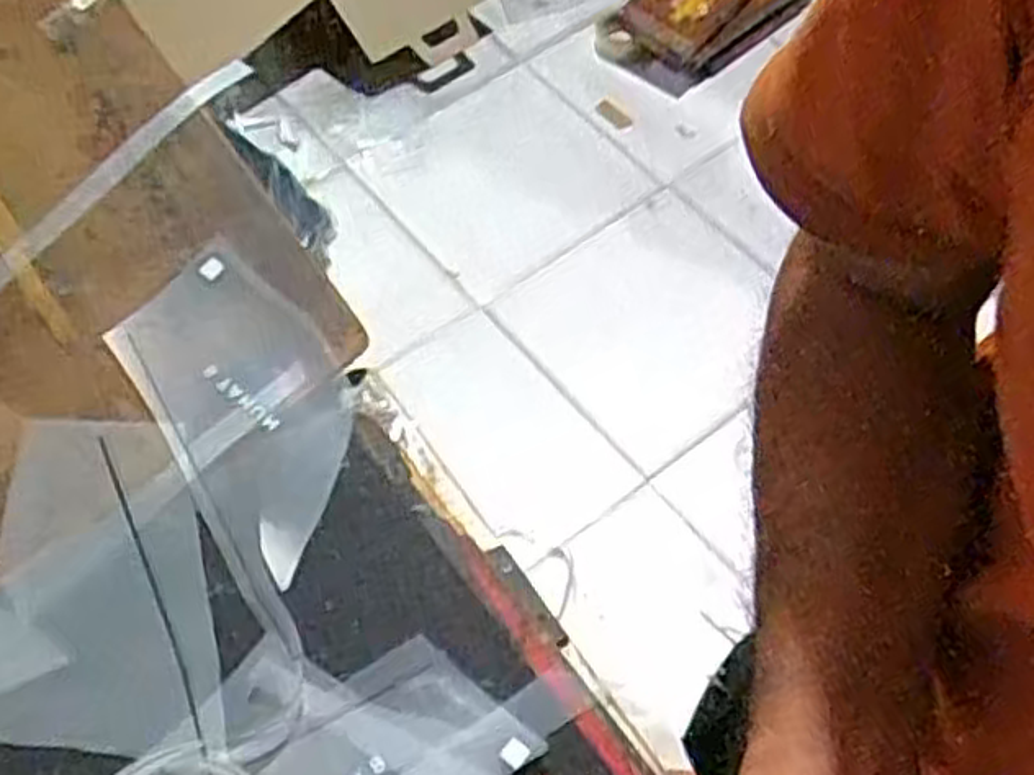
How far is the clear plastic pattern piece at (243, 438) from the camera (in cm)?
74.9
